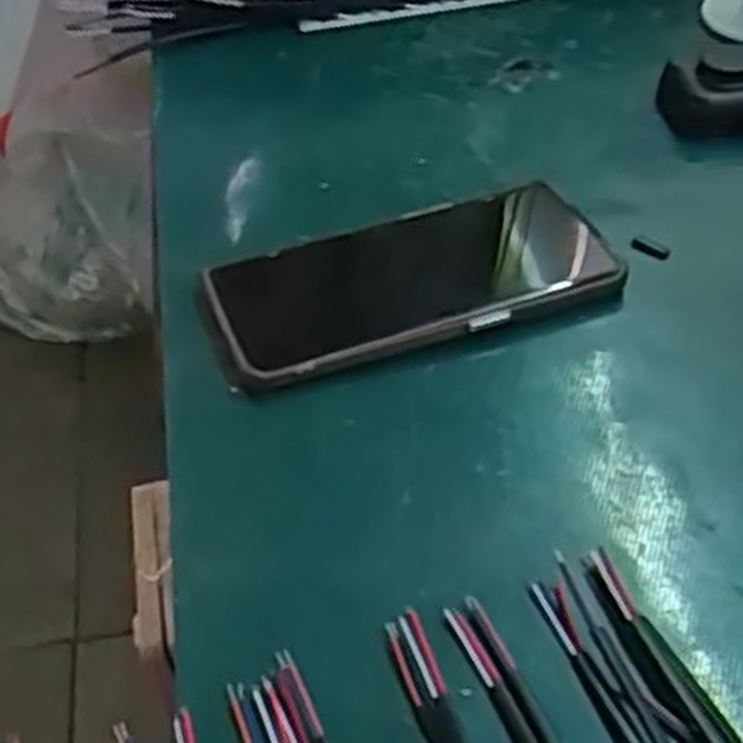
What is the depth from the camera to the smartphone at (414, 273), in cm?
45.1
